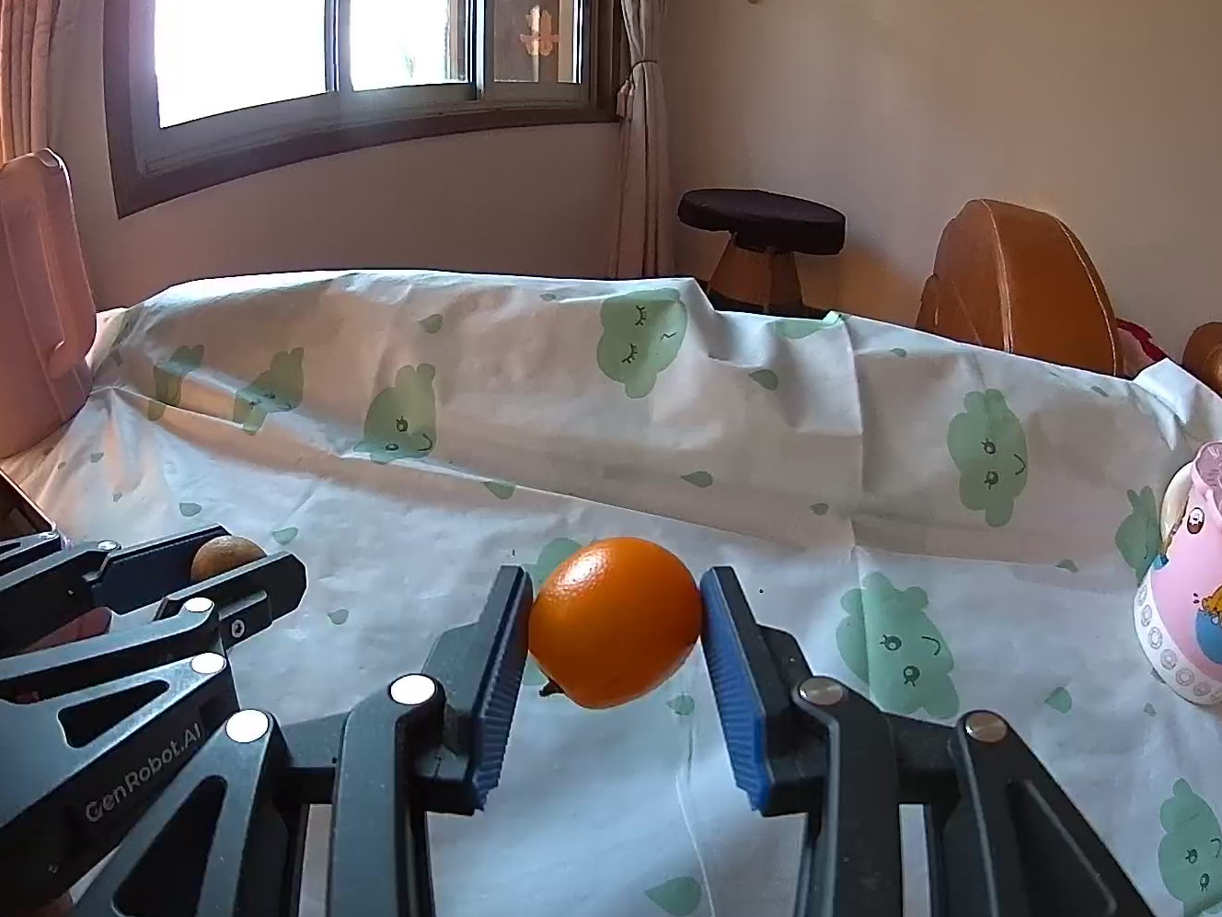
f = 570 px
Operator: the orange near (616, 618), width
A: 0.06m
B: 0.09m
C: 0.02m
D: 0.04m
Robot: D
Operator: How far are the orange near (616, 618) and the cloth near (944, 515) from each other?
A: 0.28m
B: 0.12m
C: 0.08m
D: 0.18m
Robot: D
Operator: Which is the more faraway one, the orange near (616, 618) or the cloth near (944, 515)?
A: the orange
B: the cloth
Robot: B
